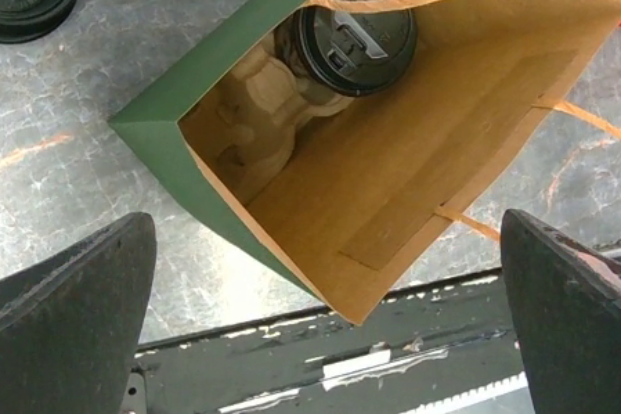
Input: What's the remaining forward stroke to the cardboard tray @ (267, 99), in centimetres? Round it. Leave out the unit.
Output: 24
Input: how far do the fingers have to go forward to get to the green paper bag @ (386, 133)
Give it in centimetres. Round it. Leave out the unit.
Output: 17
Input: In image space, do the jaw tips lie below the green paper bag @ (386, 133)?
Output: yes
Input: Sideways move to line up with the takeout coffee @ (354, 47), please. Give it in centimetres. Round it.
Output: 2 to the right
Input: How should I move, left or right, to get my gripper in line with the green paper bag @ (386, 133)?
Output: right
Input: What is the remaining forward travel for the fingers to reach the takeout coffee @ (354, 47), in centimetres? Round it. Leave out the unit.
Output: 23
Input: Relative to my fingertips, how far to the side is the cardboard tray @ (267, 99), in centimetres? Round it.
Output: 5 to the left
